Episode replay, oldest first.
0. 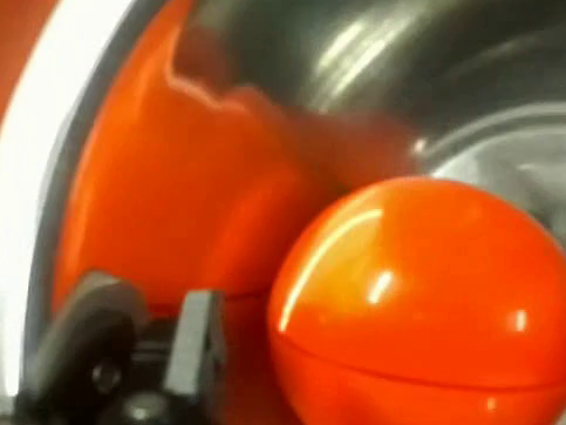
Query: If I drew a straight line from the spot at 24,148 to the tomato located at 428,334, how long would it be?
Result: 3 inches
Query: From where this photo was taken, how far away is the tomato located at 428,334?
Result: 6 inches
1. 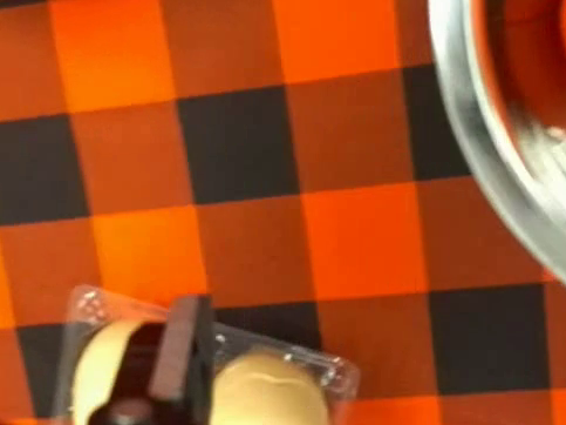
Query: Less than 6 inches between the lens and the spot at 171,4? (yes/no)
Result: no
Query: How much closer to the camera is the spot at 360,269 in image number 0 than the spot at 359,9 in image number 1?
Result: 6 inches
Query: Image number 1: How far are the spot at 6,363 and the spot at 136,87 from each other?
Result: 5 inches
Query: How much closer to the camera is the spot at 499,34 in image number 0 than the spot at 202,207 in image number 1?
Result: 6 inches
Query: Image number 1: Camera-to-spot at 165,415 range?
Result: 5 inches
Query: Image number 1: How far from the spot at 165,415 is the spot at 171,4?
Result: 8 inches
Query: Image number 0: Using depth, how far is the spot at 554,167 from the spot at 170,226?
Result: 3 inches
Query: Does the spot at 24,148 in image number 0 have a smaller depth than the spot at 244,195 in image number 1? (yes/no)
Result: yes
